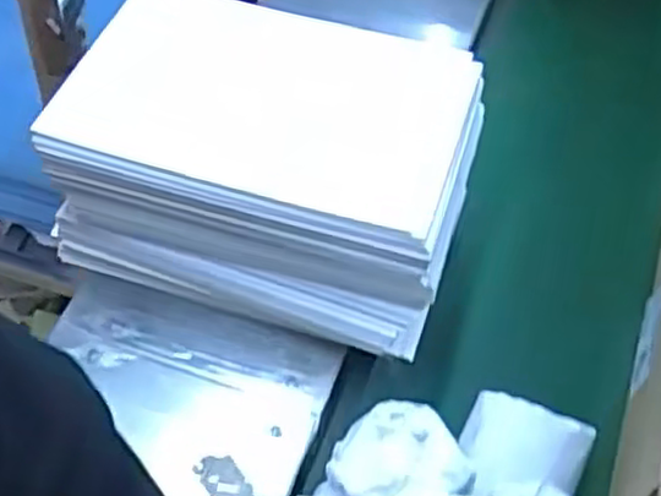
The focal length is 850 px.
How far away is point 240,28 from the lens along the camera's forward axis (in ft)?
2.371

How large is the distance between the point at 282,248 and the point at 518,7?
0.580 m

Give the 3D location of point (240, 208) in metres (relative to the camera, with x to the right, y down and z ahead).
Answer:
(-0.064, -0.028, 0.610)

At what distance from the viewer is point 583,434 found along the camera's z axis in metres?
0.636

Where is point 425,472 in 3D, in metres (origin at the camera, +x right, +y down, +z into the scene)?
(0.067, 0.158, 0.600)

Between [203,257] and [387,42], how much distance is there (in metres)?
0.232

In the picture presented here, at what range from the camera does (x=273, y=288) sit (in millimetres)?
669

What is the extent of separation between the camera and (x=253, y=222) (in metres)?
0.618

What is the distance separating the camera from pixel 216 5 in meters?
0.723

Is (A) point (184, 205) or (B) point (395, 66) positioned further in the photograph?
(B) point (395, 66)

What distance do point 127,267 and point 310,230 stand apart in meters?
0.186

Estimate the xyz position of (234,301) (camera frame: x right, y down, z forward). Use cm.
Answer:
(-7.8, 4.4, 68.9)

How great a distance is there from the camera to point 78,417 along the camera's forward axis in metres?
0.329

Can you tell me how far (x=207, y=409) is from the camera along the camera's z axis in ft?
2.134

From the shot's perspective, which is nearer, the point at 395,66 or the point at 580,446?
the point at 580,446

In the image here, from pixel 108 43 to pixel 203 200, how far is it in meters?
0.196

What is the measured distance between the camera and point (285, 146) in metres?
0.740

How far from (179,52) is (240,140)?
0.089 m

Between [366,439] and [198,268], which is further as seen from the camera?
[198,268]

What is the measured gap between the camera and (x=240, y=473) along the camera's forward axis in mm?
618

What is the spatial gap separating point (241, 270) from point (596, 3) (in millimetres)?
639
